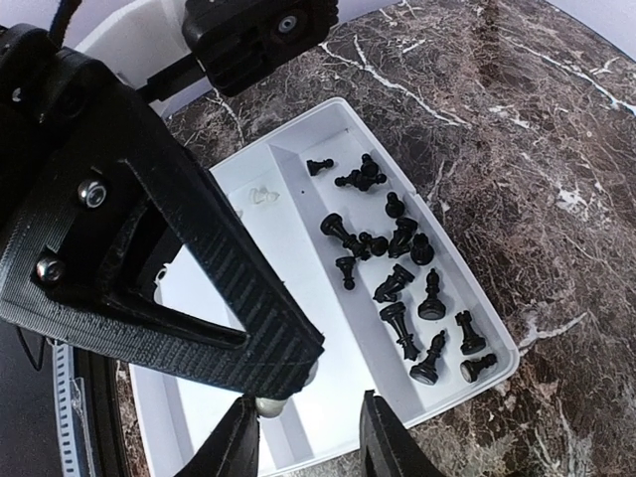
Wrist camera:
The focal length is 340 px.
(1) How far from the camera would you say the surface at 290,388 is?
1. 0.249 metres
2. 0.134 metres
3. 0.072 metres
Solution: 3. 0.072 metres
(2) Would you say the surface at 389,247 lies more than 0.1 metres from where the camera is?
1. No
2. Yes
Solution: 2. Yes
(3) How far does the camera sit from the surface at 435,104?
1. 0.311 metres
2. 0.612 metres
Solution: 1. 0.311 metres
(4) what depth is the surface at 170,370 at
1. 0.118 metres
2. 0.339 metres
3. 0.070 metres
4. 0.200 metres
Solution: 3. 0.070 metres
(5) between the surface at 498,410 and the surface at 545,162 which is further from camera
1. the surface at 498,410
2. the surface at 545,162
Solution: 2. the surface at 545,162
